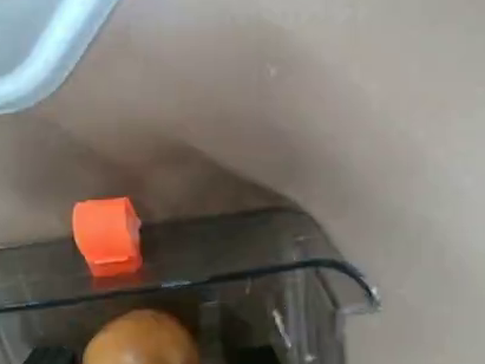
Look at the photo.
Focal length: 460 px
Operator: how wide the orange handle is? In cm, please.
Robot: 1.8 centimetres
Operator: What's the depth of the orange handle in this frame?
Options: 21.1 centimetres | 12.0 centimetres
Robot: 12.0 centimetres
